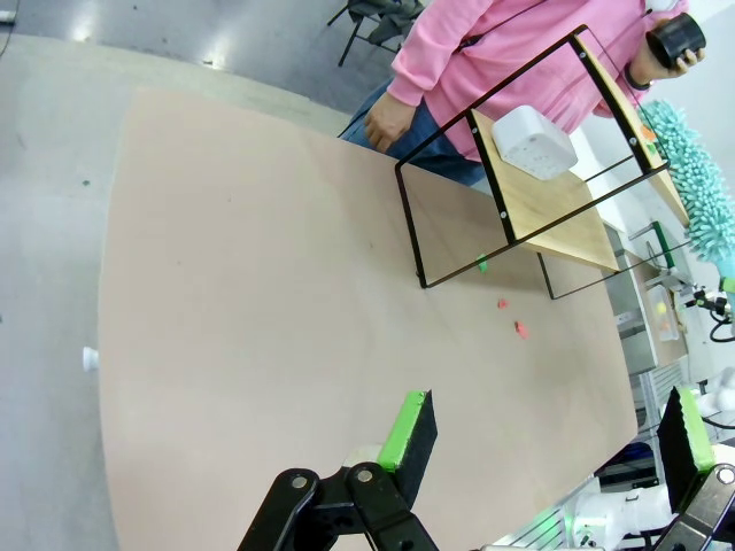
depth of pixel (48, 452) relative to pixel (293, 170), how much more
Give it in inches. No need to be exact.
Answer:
6 inches.
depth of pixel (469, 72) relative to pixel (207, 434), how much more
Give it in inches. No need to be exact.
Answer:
10 inches.
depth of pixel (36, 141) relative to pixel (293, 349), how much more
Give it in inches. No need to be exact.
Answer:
17 inches.
